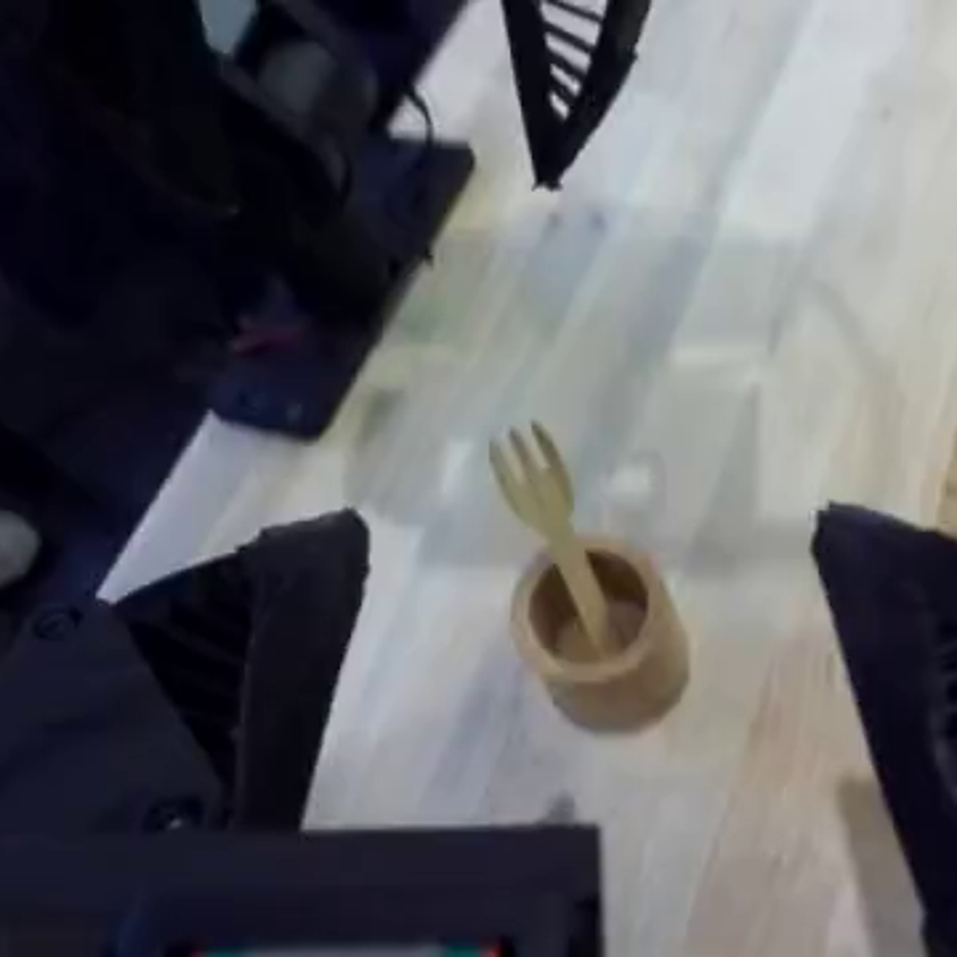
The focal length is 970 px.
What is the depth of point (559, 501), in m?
0.344
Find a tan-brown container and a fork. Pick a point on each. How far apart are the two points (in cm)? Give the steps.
Tan-brown container: pixel (612, 692), depth ≈ 34.3 cm
Fork: pixel (548, 487), depth ≈ 34.3 cm
Difference in the image plane ≈ 7.6 cm
Depth difference = 34.3 - 34.3 = 0.0 cm
Straight-line distance = sqrt(difference in the image plane^2 + depth difference^2) = sqrt(7.6^2 + 0.0^2) = 7.6 cm
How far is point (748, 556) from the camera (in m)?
0.404
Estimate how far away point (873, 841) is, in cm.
34.3
